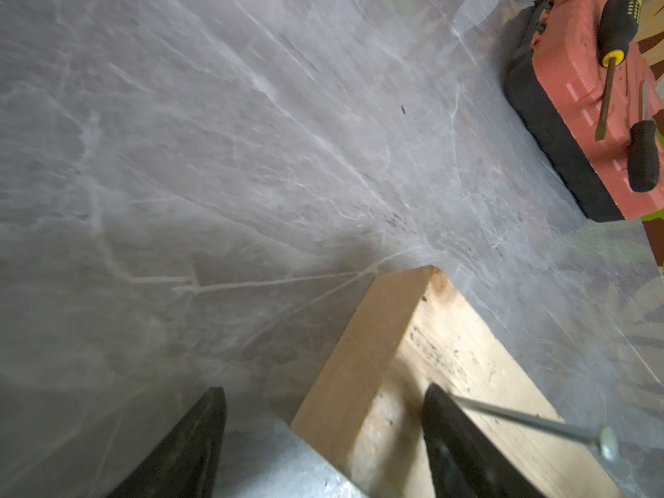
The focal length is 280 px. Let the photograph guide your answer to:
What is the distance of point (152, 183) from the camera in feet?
0.34

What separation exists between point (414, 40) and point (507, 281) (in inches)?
7.39

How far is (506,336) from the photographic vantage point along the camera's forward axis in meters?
0.20

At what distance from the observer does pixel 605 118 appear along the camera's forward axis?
0.768ft

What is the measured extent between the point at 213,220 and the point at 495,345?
130 mm

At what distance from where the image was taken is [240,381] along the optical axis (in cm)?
10.8

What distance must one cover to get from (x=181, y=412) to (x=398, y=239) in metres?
0.13

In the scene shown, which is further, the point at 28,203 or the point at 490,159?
the point at 490,159

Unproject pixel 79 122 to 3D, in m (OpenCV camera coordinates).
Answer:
(-0.091, -0.043, 0.096)

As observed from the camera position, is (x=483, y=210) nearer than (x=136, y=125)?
No

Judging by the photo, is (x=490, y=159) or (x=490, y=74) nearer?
(x=490, y=159)

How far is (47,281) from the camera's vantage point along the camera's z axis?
0.08 m

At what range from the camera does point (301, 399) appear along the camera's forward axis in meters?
0.12

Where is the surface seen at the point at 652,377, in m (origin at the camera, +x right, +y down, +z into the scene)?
(0.353, 0.133, 0.325)

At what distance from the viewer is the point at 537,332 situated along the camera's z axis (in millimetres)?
224

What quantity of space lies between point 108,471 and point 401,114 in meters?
0.22

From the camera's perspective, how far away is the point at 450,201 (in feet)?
0.66
